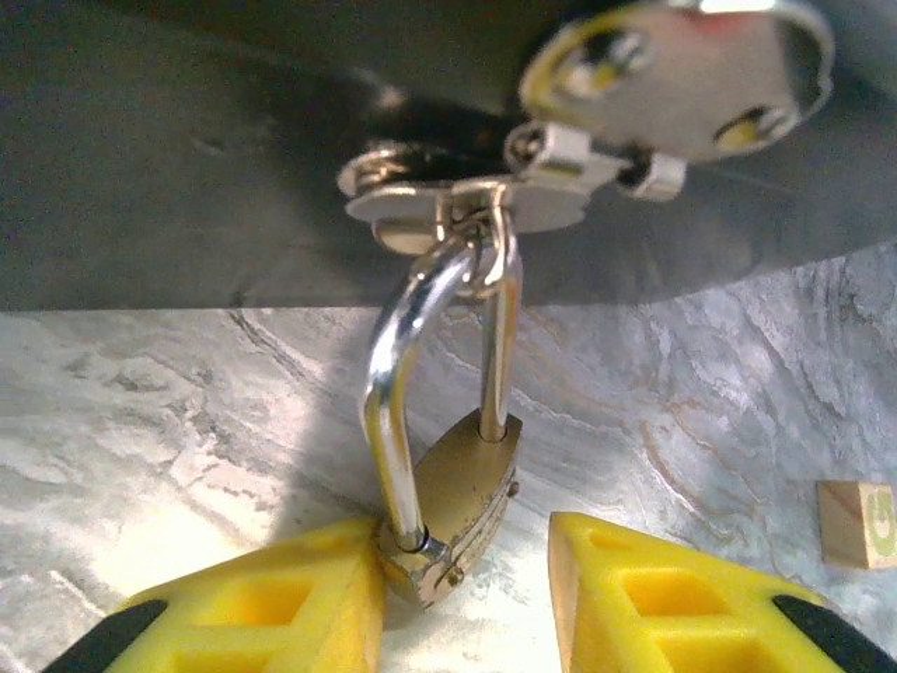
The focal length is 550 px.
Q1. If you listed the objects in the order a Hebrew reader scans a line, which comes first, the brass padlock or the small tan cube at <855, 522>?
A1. the small tan cube

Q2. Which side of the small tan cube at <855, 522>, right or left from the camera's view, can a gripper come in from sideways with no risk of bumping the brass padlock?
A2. right

